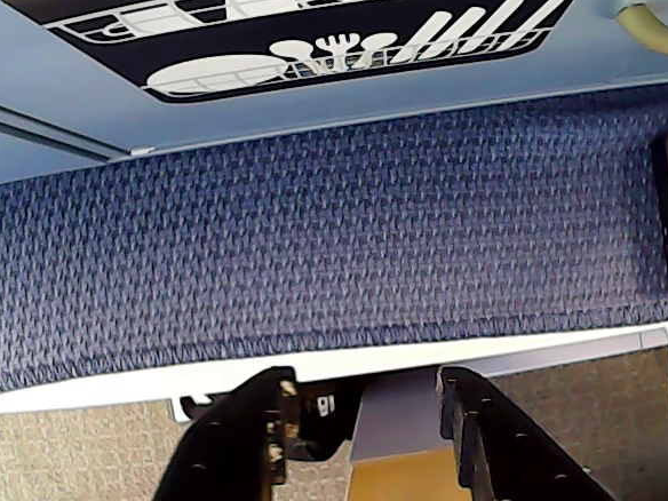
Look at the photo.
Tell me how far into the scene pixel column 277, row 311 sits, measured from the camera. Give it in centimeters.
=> about 37.9 cm
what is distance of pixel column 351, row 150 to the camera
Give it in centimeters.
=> about 36.8 cm
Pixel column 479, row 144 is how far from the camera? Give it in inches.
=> about 14.3 in
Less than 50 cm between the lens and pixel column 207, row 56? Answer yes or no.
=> yes
